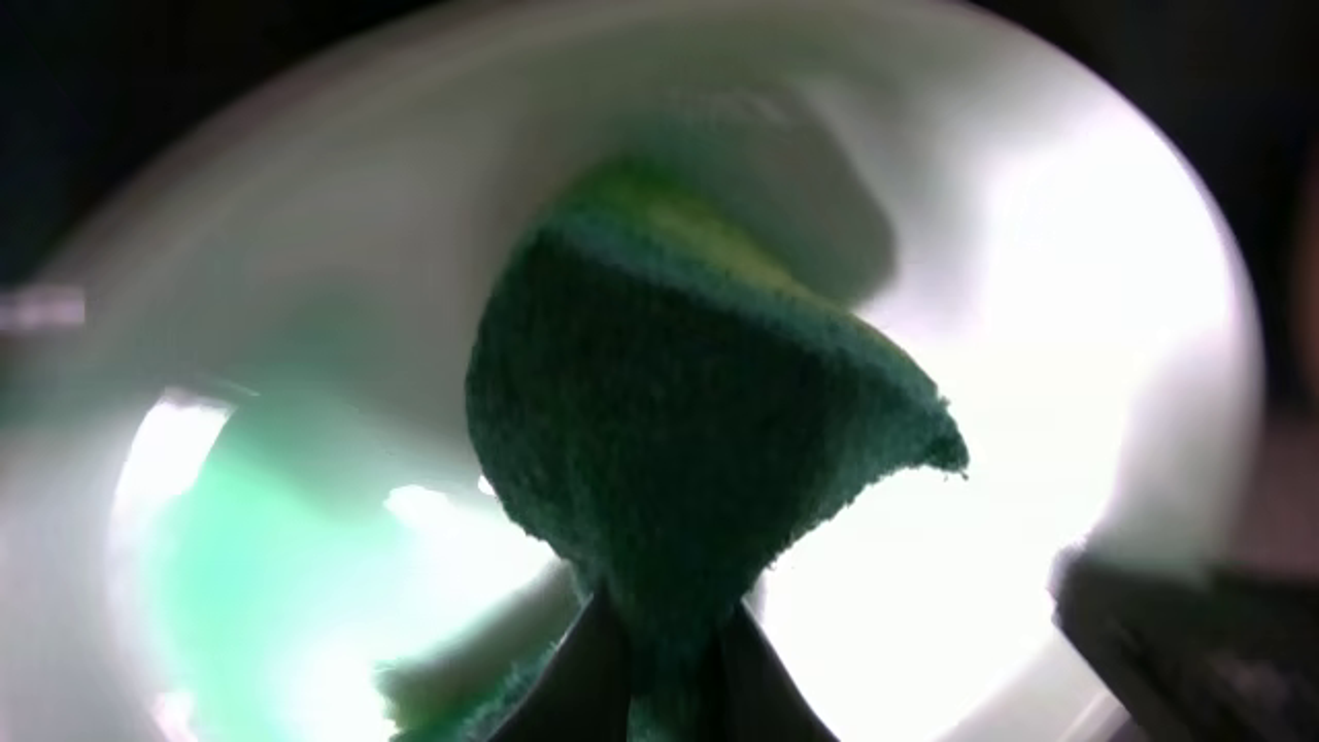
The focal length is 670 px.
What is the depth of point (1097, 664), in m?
0.123
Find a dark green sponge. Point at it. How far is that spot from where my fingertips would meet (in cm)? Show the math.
Where the fingertips would meet: at (657, 609), depth ≈ 9.5 cm
Dark green sponge: at (693, 405), depth ≈ 8.3 cm
Forward = object depth - fingertip depth = 8.3 - 9.5 = -1.2 cm
Right of the fingertips ≈ 0.5 cm
Down from the fingertips ≈ -3.0 cm
Total distance = √(forward² + right² + down²) = √((-1.2)² + 0.5² + (-3.0)²) = 3.3 cm
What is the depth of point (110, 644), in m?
0.100
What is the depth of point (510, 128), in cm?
8.6
